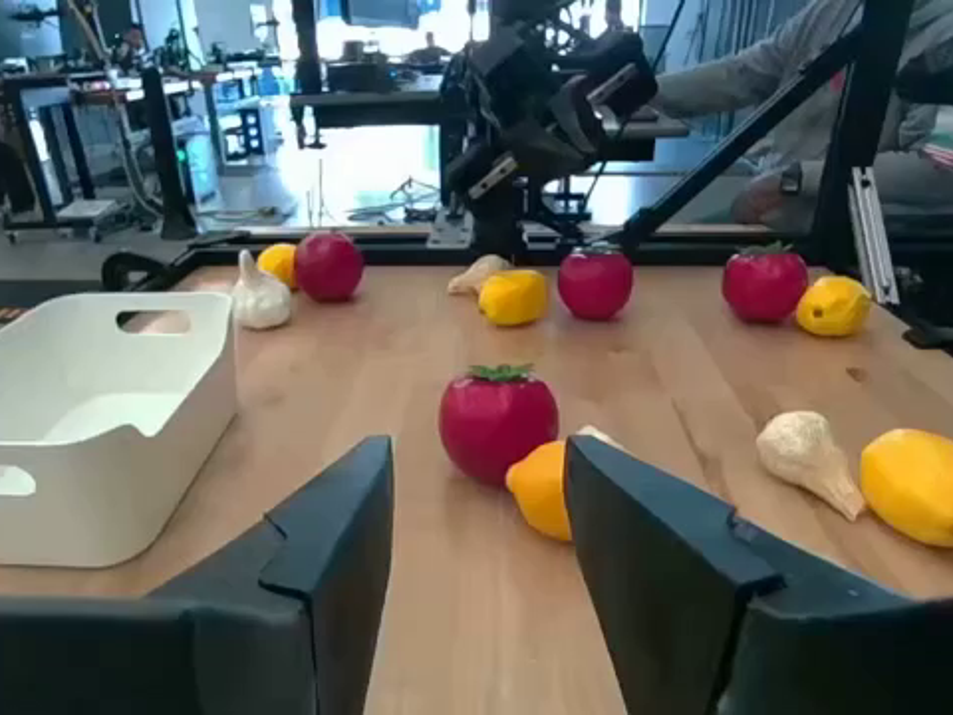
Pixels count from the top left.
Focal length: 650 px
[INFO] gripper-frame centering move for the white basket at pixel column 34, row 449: Left 186 mm and down 80 mm
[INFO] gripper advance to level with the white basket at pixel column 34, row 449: 161 mm
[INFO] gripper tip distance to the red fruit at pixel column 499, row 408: 246 mm
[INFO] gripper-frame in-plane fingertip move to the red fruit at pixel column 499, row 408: Right 31 mm and down 88 mm
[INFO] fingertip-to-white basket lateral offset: Left 186 mm
